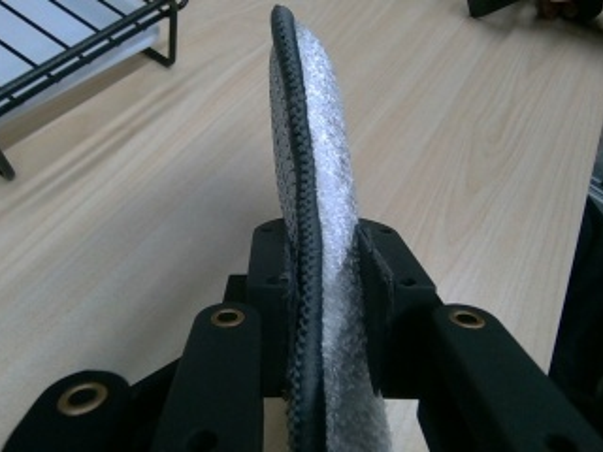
- dist the surface at <19, 136> to the surface at <80, 304>: 0.090m
- farther from viewpoint the surface at <396, 302> vs the surface at <19, 95>: the surface at <19, 95>
- camera distance difference the surface at <19, 136> vs the surface at <196, 407>: 0.135m
- the surface at <80, 304> observed depth: 0.158m
- proximity winner the surface at <423, 373> vs the surface at <181, 300>: the surface at <423, 373>
- distance the surface at <181, 300> to the surface at <396, 302>: 0.116m
